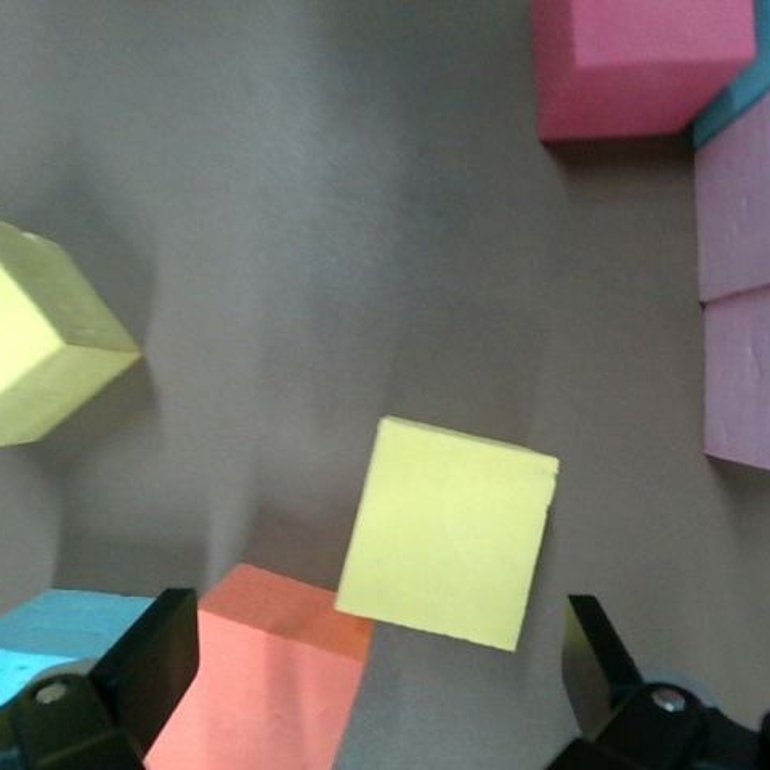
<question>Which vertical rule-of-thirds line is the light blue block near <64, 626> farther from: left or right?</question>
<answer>Right</answer>
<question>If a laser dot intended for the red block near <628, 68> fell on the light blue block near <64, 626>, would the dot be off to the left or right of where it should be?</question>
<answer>Left</answer>
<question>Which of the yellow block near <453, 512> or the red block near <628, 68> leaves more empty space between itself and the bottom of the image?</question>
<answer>The red block</answer>
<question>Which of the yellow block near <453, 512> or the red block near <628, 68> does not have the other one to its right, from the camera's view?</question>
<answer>The red block</answer>
